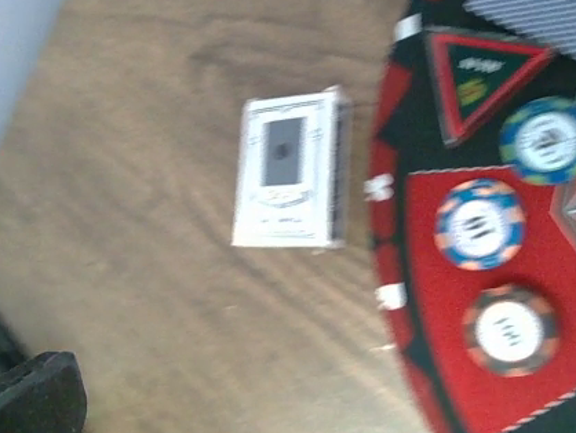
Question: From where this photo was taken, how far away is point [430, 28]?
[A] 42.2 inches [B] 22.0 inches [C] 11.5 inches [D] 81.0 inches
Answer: [C] 11.5 inches

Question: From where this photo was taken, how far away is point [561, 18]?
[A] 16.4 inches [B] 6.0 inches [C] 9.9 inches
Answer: [C] 9.9 inches

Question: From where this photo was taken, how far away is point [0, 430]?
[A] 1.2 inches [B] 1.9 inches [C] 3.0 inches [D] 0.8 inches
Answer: [C] 3.0 inches

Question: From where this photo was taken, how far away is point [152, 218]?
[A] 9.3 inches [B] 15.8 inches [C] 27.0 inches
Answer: [B] 15.8 inches

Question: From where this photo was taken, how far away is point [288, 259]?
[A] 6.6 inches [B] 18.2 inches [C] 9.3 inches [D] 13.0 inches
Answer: [D] 13.0 inches

